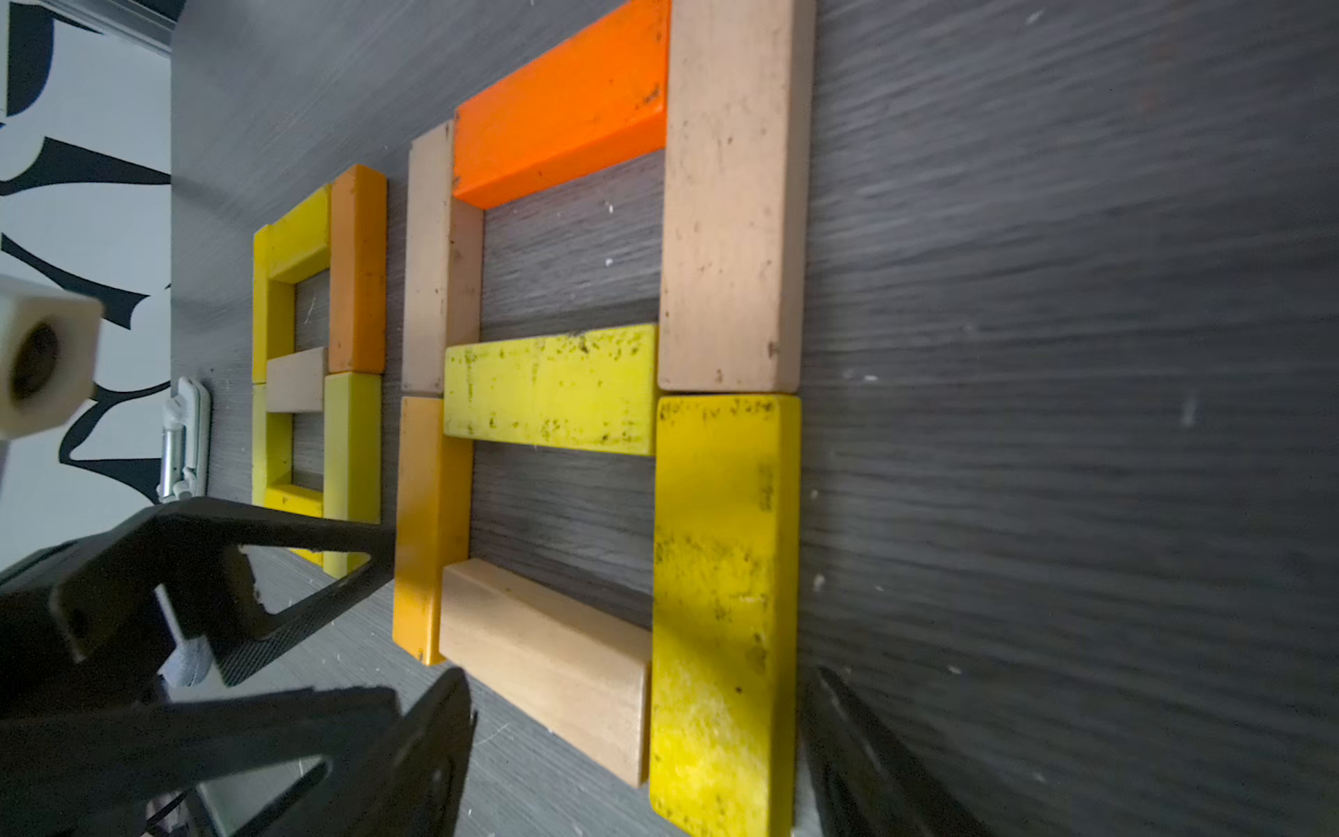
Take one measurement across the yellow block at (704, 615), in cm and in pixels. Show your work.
True size ≈ 3.2 cm
Edges: (653, 614), (796, 617)
Apparent size = sqrt((796 - 653)^2 + (617 - 614)^2) = 143 px
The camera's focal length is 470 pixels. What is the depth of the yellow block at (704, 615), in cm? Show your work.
Distance = focal length * true size / apparent size = 470 * 3.2 / 143 = 10.5 cm
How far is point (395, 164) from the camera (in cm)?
22.0
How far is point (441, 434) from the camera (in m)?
0.17
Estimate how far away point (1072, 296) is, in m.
0.08
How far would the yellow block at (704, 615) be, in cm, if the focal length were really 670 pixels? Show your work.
Distance = focal length * true size / apparent size = 670 * 3.2 / 143 = 15.0 cm
